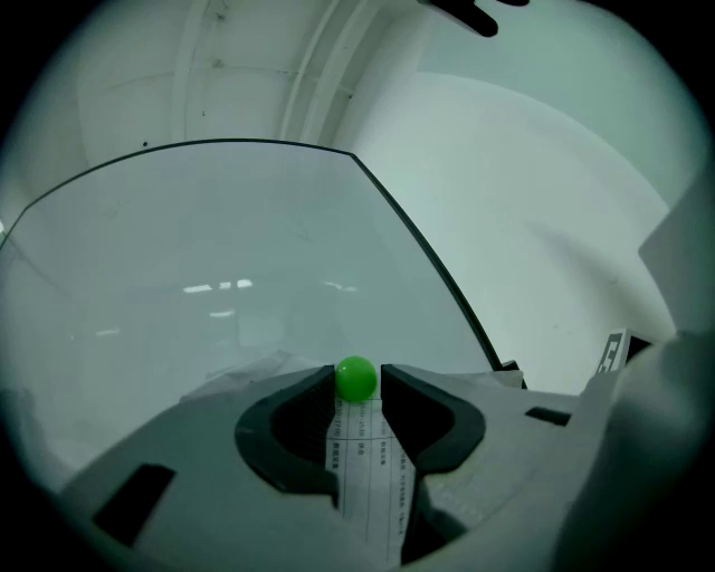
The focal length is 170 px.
Of the whiteboard at (222, 258) and the point at (265, 172), which has the smaller depth? -> The whiteboard at (222, 258)
Tell me: the green magnet at (355, 380) or the point at (437, 370), which is nearer the camera? -> The green magnet at (355, 380)
Which of the point at (345, 228) and the point at (358, 378) is the camera farther from? -> The point at (345, 228)
Work out which of the point at (464, 248) and the point at (438, 279) is closer to the camera. -> The point at (438, 279)
How far from the camera would you say the point at (380, 266) is (m)? -> ~0.18 m
Distance from the green magnet at (355, 380) to the whiteboard at (222, 258) (m)? -> ~0.15 m
